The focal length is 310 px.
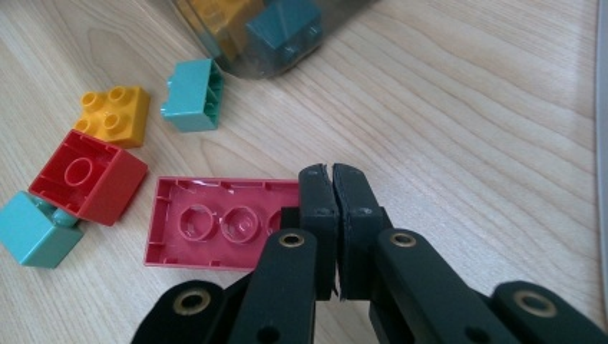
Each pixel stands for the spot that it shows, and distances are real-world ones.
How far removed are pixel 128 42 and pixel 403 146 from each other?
174 mm

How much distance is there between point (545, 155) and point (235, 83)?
14.0cm

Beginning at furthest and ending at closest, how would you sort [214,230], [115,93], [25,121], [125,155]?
[25,121]
[115,93]
[125,155]
[214,230]

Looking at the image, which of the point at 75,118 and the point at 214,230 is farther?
the point at 75,118

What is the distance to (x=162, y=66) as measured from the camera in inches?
6.89

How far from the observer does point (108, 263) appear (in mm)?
135

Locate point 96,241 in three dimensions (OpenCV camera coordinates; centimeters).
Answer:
(-9.3, 3.2, 14.0)

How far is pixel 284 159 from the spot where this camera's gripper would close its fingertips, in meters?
0.03

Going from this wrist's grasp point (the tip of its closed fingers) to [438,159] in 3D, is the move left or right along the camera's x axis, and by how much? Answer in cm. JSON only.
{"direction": "right", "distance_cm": 4.6}

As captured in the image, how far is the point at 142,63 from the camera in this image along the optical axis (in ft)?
0.59

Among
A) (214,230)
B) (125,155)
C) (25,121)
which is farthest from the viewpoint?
(25,121)

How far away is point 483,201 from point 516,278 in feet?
0.09

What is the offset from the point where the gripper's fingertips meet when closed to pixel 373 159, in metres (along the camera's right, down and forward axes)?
(0.021, -0.012, 0.019)

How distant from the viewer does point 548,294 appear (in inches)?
2.17

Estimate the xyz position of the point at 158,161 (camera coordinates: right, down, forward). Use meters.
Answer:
(-0.070, -0.005, 0.151)

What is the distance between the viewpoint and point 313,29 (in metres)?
0.15

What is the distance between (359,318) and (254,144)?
8.5cm

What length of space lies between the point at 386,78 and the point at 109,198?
0.13 m

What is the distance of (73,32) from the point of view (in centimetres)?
20.2

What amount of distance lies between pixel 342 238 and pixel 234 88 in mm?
111

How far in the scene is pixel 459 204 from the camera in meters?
0.12

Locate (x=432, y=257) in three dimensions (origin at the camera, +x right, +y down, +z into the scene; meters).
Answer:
(0.027, 0.018, 0.064)

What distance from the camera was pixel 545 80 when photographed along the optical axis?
0.13 meters

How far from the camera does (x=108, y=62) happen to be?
0.607 ft

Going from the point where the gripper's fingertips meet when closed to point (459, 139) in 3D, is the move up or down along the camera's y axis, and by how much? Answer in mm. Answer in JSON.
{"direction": "up", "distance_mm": 20}

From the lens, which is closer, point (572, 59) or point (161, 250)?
point (161, 250)
